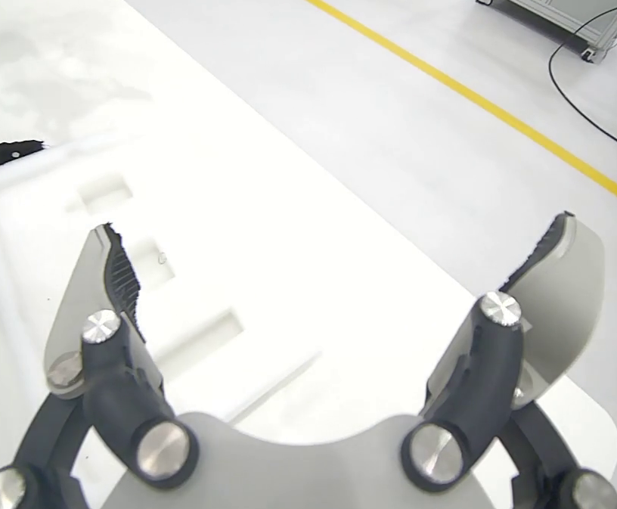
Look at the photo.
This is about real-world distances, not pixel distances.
the point at x=184, y=191 / the point at x=600, y=353 distance ... 1338 millimeters
the point at x=280, y=361 / the point at x=603, y=502 distance ... 246 millimeters
the point at x=472, y=278 / the point at x=48, y=16 distance ... 1223 millimeters
